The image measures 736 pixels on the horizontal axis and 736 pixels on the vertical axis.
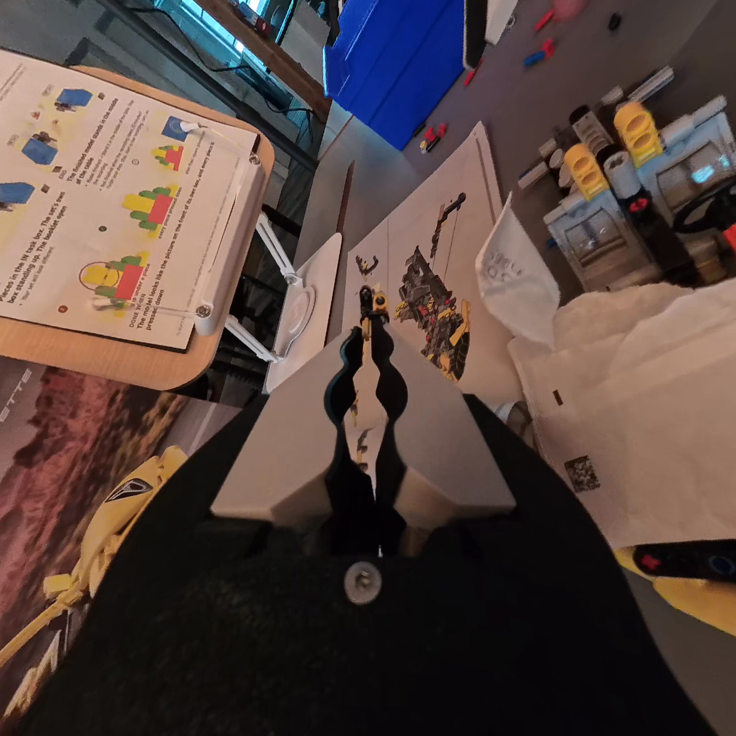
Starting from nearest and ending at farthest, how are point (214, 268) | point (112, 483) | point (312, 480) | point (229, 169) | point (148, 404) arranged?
point (312, 480)
point (112, 483)
point (148, 404)
point (214, 268)
point (229, 169)

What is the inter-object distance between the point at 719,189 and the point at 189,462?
0.169m

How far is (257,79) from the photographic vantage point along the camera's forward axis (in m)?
4.621

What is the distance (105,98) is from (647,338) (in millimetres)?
519

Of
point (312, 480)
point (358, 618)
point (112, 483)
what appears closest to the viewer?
point (358, 618)

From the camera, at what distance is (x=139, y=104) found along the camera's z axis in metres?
0.340

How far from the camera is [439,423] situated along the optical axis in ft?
0.281

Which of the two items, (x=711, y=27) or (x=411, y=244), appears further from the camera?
(x=411, y=244)

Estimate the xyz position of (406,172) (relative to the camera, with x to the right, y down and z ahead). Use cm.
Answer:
(4.3, -22.0, 34.7)

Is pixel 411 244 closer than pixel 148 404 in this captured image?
No

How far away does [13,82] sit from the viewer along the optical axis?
31.0cm

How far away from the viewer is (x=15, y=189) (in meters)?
0.281

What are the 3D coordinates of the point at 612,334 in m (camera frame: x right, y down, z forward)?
(0.085, -0.012, 0.107)

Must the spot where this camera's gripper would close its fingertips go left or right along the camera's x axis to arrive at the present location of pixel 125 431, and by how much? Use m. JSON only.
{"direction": "left", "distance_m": 0.175}

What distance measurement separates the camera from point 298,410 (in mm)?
90

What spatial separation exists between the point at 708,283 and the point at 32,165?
501 millimetres

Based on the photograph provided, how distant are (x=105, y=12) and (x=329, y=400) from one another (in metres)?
6.228

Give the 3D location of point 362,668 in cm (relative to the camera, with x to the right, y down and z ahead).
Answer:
(-0.1, 4.0, 4.1)

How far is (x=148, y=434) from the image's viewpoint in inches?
9.09

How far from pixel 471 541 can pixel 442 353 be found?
165mm

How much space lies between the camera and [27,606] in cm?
17.1

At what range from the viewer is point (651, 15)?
0.176m

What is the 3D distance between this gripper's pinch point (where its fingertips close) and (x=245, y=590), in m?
0.117

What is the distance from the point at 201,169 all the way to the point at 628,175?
386mm

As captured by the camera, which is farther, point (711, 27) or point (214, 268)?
point (214, 268)

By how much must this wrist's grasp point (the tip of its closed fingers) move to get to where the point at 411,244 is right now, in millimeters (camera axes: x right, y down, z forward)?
(41, -102, 138)

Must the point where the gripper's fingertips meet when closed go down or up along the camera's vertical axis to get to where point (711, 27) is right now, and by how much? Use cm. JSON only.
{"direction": "up", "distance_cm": 15.1}
